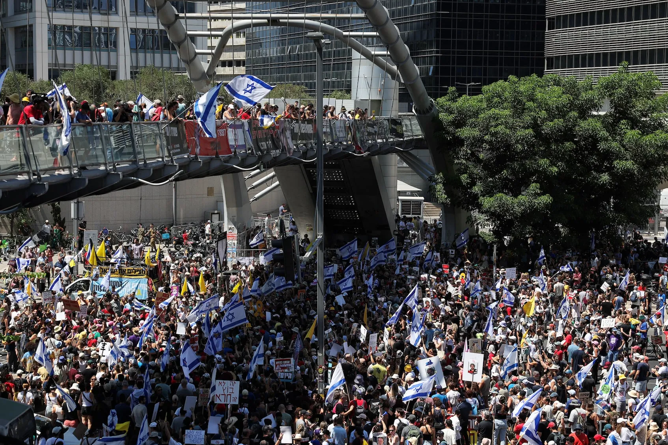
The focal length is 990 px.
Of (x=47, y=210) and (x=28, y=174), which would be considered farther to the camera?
(x=47, y=210)

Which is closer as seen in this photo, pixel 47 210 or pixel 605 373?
pixel 605 373

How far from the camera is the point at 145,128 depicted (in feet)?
68.9

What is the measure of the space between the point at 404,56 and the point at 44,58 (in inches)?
1620

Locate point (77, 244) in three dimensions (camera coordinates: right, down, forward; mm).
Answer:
(-10458, 885, 40551)

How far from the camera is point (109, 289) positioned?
86.7 feet

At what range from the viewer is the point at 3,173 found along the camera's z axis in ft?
50.5

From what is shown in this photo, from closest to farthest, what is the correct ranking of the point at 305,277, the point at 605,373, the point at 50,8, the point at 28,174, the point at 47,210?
the point at 28,174, the point at 605,373, the point at 305,277, the point at 47,210, the point at 50,8

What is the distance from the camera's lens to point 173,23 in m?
34.8

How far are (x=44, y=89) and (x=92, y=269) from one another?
2993 centimetres

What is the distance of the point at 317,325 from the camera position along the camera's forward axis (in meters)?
22.4

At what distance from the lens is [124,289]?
26308 mm

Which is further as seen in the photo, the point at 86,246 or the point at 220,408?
the point at 86,246

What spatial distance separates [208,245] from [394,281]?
49.4 ft

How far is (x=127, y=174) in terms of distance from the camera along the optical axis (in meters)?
19.9

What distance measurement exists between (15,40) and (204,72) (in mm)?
44505

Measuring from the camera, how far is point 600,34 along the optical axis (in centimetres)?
7009

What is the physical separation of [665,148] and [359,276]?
1442 centimetres

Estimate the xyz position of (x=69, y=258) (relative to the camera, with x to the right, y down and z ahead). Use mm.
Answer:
(-9216, 1266, 34676)

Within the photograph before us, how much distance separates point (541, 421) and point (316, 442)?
12.7 feet

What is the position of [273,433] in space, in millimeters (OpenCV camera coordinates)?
(-924, 3249, 15293)

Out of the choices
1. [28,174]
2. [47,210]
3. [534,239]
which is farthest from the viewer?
[47,210]

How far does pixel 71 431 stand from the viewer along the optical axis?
16017mm
